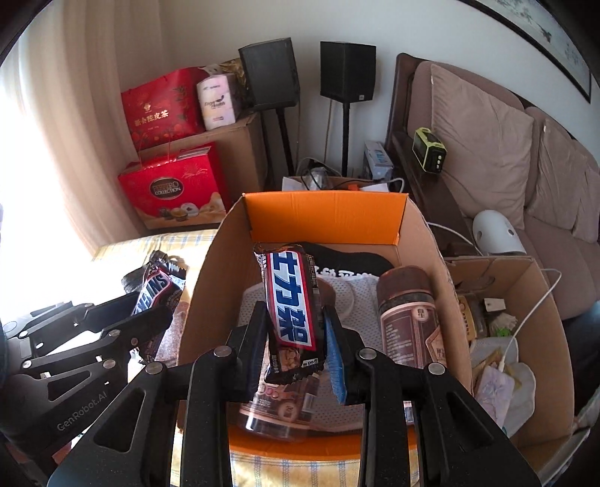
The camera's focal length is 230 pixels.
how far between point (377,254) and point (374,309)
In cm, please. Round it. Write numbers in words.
Nine centimetres
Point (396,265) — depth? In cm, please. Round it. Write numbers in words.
Thirty-two centimetres
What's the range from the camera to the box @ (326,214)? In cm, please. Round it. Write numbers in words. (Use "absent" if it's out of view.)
Thirty-two centimetres
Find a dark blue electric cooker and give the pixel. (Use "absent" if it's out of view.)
absent
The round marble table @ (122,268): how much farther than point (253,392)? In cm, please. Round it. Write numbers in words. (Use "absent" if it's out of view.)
absent
